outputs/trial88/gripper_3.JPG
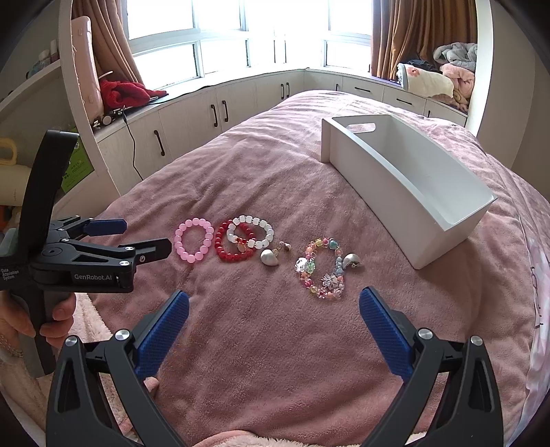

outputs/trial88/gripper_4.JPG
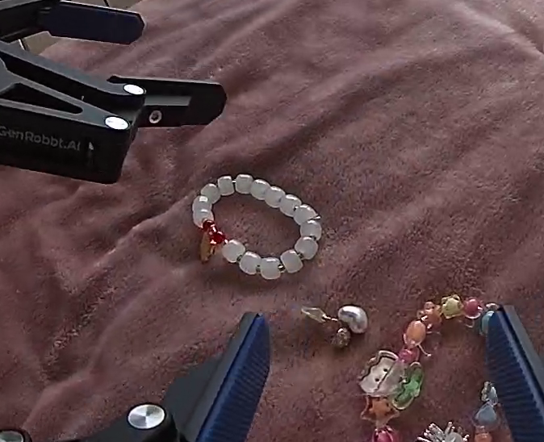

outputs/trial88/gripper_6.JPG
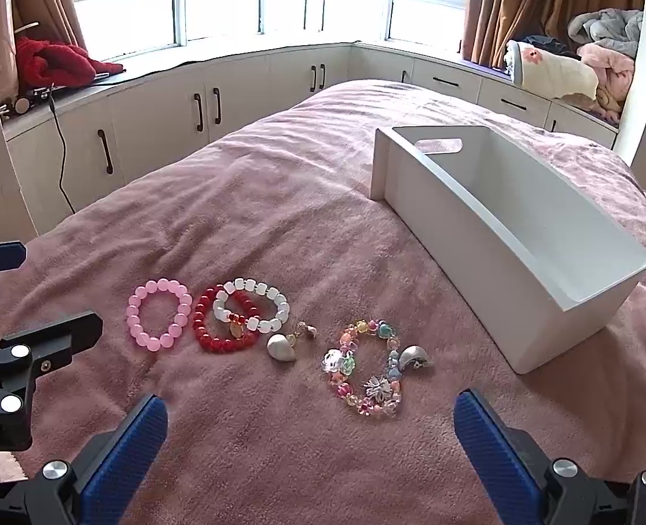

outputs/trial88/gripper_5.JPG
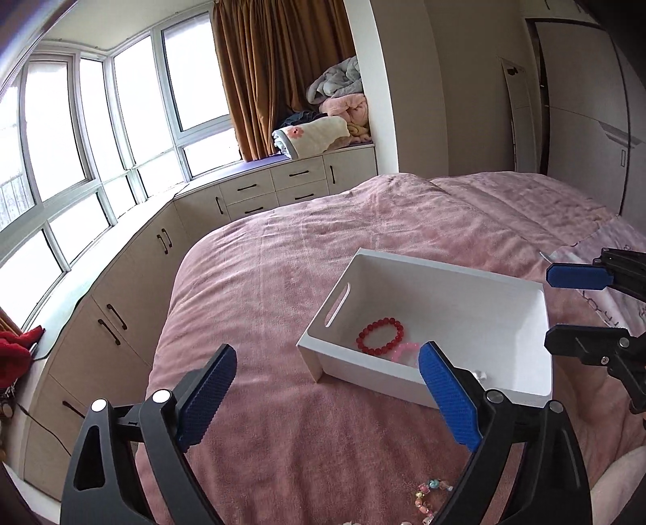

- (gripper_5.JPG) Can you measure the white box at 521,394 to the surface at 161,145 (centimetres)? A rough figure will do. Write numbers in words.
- two hundred fifty-eight centimetres
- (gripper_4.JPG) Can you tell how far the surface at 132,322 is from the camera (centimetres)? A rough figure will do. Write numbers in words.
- twenty-three centimetres
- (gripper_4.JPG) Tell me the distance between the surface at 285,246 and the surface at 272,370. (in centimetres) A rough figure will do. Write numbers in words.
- six centimetres
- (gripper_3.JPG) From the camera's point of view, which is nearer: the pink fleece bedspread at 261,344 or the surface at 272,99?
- the pink fleece bedspread at 261,344
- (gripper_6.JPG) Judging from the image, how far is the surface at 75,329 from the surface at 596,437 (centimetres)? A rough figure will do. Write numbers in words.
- thirty-six centimetres
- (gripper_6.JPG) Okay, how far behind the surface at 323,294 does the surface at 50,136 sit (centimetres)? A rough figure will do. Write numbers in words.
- twenty-nine centimetres
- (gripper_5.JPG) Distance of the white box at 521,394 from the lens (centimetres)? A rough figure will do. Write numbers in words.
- sixteen centimetres
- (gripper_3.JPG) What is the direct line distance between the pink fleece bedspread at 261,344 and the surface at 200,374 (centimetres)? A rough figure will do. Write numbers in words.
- eight centimetres
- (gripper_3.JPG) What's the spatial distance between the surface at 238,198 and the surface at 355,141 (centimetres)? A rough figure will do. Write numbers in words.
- twenty-one centimetres
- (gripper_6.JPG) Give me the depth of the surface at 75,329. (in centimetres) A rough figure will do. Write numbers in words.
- twelve centimetres
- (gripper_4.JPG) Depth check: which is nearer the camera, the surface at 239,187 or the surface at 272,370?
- the surface at 272,370
